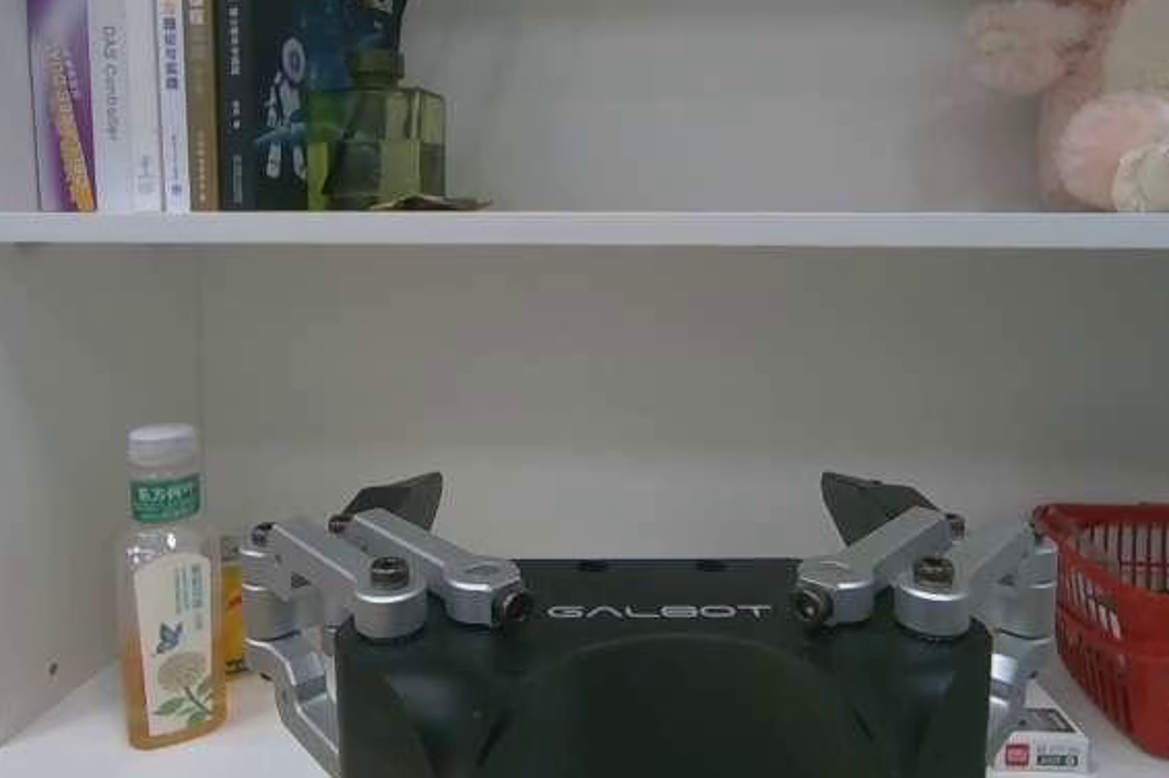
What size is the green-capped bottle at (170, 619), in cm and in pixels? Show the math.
True size ≈ 20.9 cm
Endpoints: (162, 424), (176, 741)
Size in pixels = sqrt((176 - 162)^2 + (741 - 424)^2) = 317 px
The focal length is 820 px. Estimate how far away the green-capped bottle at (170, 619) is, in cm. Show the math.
Depth = focal length * true size / size in pixels = 820 * 20.9 / 317 = 54.1 cm
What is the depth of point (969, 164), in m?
0.65
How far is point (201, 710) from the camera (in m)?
0.54
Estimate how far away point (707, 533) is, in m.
0.70
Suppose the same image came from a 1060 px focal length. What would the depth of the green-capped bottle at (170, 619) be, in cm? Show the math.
Depth = focal length * true size / size in pixels = 1060 * 20.9 / 317 = 69.9 cm
